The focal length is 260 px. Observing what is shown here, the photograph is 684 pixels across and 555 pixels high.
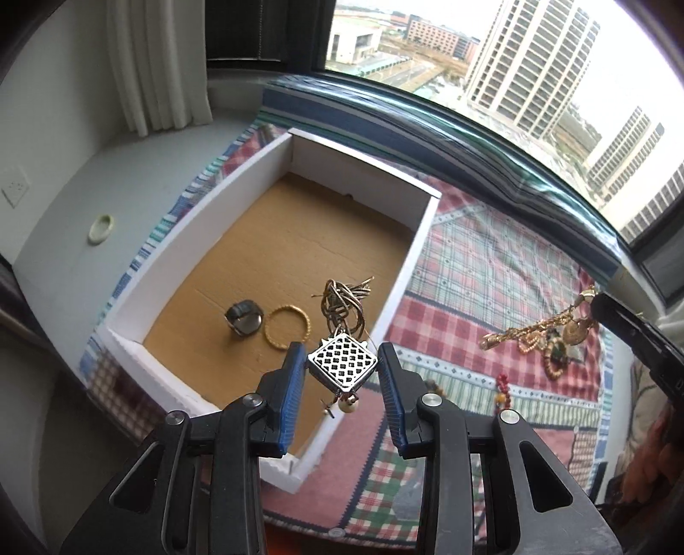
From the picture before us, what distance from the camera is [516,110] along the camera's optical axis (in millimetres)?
483

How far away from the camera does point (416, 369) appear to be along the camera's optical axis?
374mm

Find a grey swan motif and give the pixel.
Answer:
[406, 508]

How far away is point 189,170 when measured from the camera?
1.639ft

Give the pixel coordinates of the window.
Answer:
(513, 56)

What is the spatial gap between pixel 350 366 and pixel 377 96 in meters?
0.645

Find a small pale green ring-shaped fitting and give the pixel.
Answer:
(101, 229)

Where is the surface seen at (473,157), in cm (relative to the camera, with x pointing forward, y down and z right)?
(51.2, -29.5, 31.3)

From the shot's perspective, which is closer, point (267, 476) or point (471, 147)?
point (267, 476)

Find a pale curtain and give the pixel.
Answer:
(158, 64)

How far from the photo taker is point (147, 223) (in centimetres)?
42.4

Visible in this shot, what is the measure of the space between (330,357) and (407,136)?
58.8cm

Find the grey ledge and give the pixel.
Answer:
[64, 214]

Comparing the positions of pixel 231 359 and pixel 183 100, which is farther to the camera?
pixel 183 100

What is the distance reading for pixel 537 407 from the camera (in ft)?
1.181

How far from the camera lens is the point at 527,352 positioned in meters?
0.411

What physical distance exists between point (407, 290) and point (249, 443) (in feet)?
1.315

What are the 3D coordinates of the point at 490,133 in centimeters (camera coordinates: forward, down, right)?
(55.0, -40.9, 41.3)

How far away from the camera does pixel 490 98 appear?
0.494m

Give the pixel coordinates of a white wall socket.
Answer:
(15,188)

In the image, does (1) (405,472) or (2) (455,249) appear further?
(2) (455,249)

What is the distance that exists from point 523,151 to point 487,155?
0.199 meters

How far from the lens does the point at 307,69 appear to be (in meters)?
0.554
